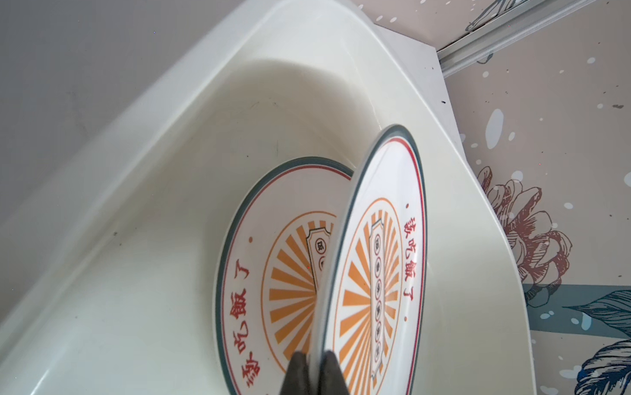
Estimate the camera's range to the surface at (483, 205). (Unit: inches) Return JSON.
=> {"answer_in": 10.0}
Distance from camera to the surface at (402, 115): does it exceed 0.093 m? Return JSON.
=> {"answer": true}
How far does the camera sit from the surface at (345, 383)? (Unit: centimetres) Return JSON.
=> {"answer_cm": 7.9}
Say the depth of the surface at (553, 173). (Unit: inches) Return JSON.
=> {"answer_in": 19.4}
